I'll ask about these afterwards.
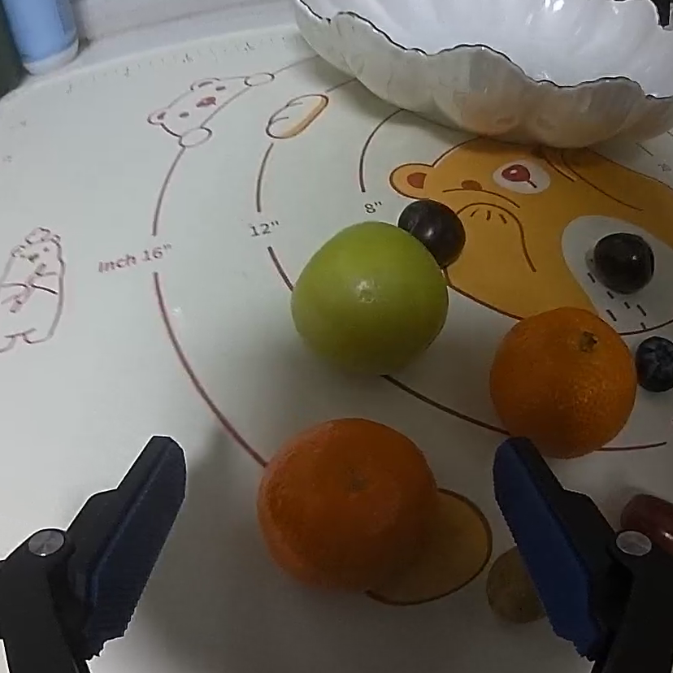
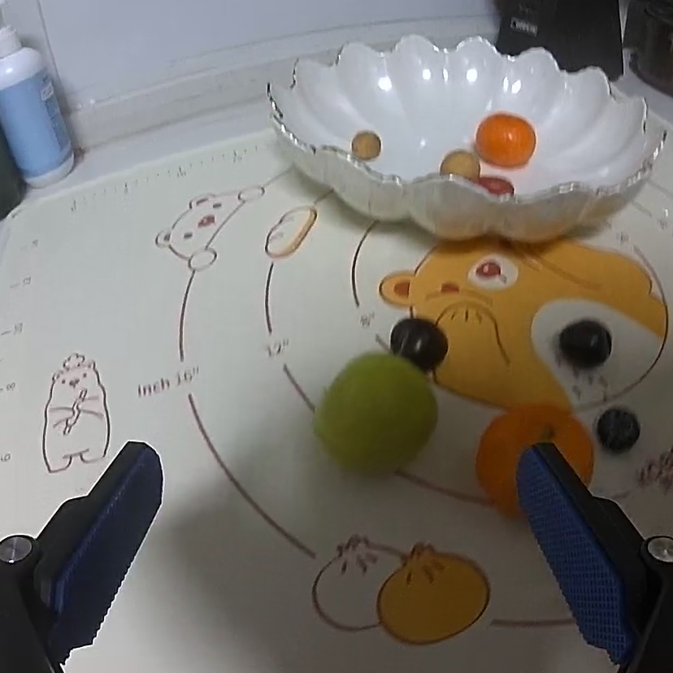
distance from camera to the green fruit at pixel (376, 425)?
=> 176 millimeters
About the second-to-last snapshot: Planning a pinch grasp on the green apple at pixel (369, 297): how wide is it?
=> 44 millimeters
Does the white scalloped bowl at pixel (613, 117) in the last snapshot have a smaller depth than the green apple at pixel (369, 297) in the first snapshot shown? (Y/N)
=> N
